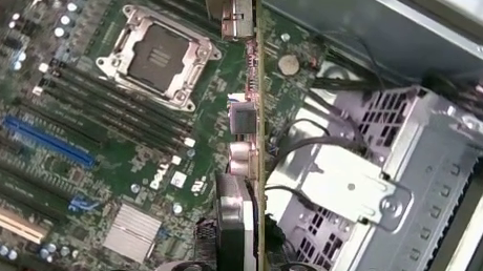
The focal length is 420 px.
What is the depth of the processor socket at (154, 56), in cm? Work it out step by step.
True span ≈ 8.4 cm
Edges: (118, 39), (198, 78)
Apparent span = √((198 − 118)² + (78 − 39)²) = 89 px
Depth = focal length × true span ÷ apparent span = 420 × 8.4 ÷ 89 = 39.6 cm
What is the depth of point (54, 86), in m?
0.383
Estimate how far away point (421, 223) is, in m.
0.329
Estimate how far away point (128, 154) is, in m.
0.392
